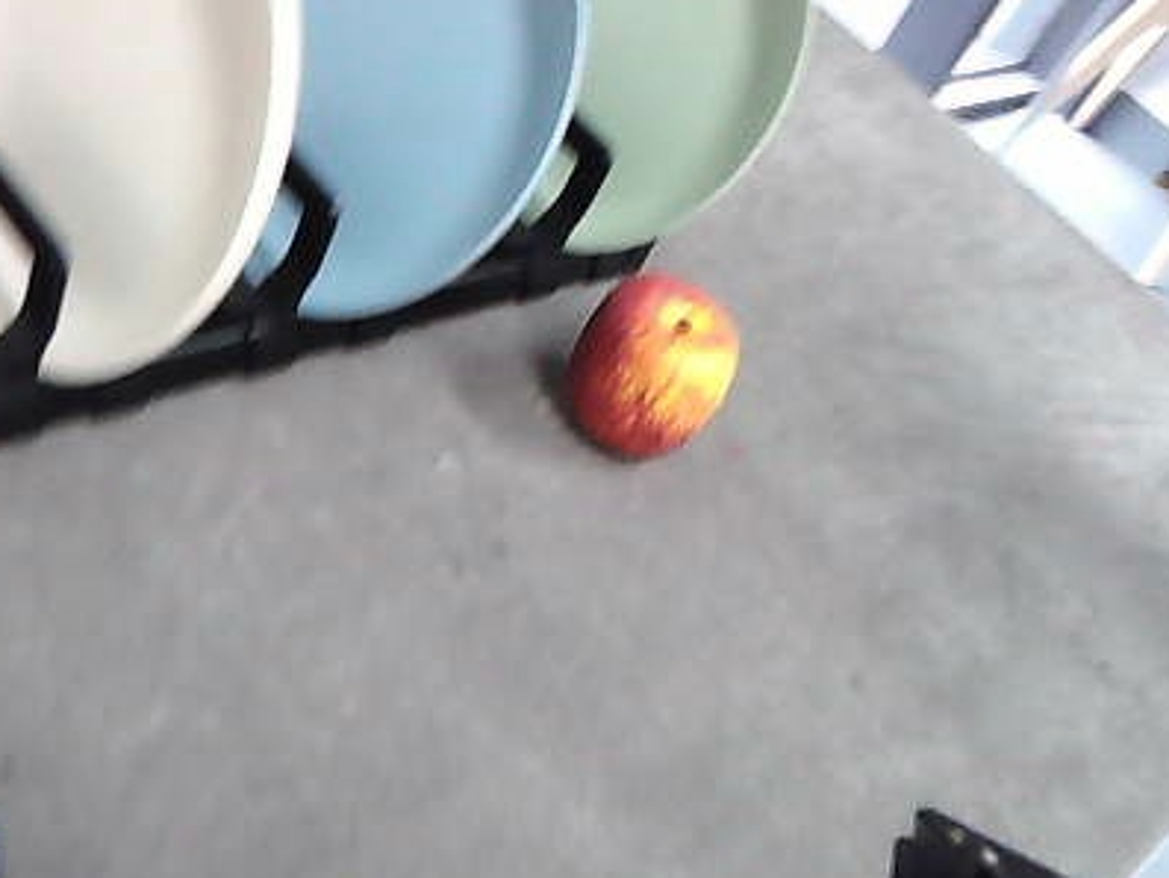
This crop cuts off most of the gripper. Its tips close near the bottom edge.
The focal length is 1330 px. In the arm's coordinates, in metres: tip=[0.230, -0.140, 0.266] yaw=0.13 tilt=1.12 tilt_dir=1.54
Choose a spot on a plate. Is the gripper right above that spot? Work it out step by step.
Plate: pixel (110, 27)
Spot straight below the gripper: below the picture
Error right in the picture ~ -0.083 m
Error up in the picture ~ 0.407 m
Picture right, in the arm's axes = (cos(yaw), sin(yaw)) = (cos(0.13), sin(0.13)) = (0.992, 0.130)
Picture up, in the arm's axes = (-sin(yaw), cos(yaw)) = (-0.130, 0.992)
Move = error right * picture right + error up * picture up = -0.083 * (0.992, 0.130) + 0.407 * (-0.130, 0.992) = (-0.135, 0.393) m
New position = tip + move = (0.230, -0.140) + (-0.135, 0.393) = (0.095, 0.253) m
Distance to move = sqrt((-0.135)**2 + 0.393**2) = 0.416 m
Lined up (within 0.02 m)? 0.416 >= 0.02, so no
